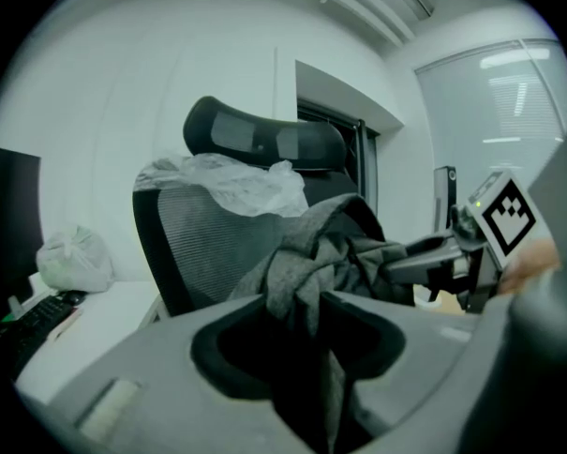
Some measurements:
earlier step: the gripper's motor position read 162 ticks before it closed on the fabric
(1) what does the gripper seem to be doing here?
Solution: handling a grey piece of cloth or clothing
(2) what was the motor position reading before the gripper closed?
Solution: it read 162 ticks before closing.
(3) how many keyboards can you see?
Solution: one
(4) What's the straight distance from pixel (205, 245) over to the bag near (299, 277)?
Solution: 19 cm or so.
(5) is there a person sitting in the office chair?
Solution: no, nobody's in it
